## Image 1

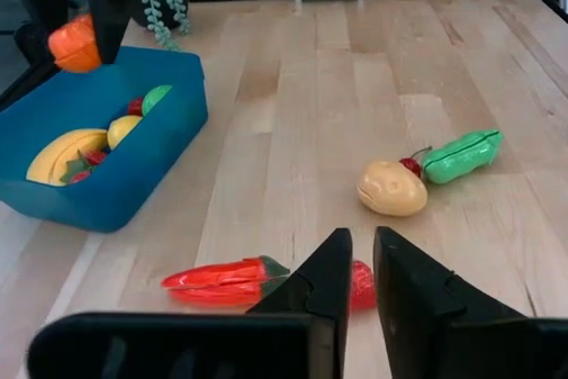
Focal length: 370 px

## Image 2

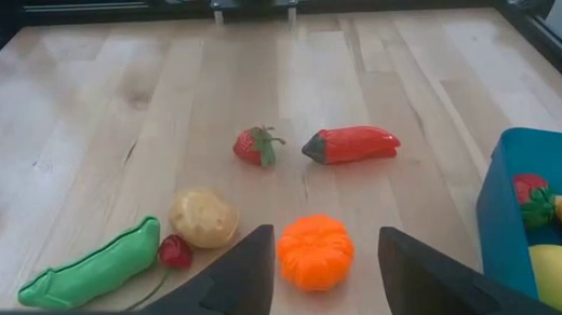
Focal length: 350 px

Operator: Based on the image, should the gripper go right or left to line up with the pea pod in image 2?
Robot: Left.
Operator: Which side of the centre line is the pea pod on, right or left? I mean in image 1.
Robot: Right.
